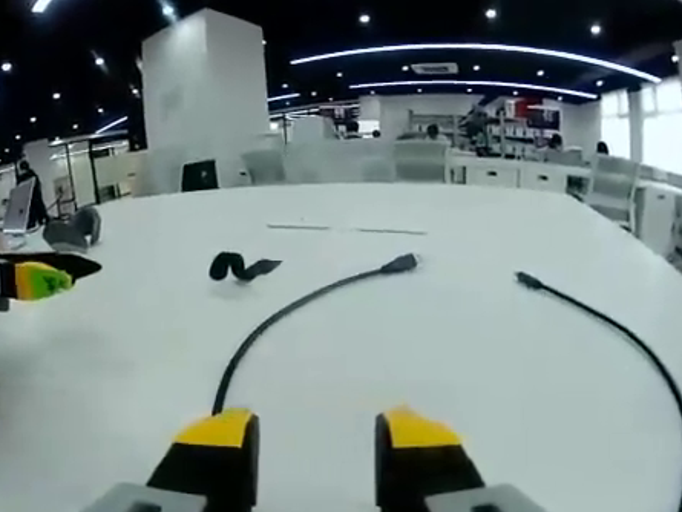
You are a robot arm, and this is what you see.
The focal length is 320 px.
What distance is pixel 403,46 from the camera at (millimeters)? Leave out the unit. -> 4209
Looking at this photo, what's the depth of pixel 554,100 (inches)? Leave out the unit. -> 191.0
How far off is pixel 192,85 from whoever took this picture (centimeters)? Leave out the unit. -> 251.7
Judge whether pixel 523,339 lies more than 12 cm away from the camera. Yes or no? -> Yes.
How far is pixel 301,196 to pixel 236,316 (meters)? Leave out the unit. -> 0.679
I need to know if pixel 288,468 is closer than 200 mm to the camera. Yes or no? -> Yes.
